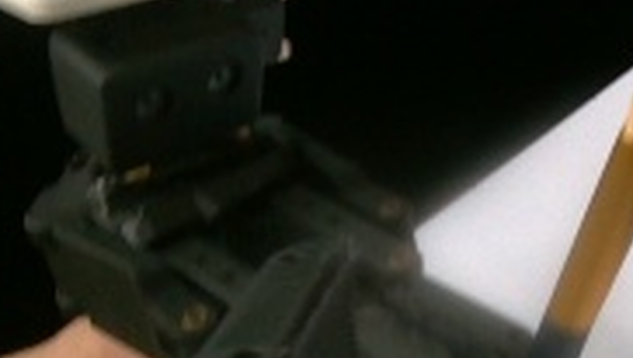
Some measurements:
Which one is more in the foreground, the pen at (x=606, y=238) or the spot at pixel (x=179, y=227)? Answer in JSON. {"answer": "pen at (x=606, y=238)"}
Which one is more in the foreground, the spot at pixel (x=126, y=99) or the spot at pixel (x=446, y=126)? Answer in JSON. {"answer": "spot at pixel (x=126, y=99)"}
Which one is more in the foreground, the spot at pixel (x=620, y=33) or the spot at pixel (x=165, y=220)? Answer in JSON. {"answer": "spot at pixel (x=165, y=220)"}
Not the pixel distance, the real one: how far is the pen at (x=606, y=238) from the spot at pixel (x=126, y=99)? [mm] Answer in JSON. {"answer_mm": 113}
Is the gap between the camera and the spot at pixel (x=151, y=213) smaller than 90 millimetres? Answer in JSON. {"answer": false}
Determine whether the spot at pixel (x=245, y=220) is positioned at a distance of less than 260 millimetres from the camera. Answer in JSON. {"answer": true}
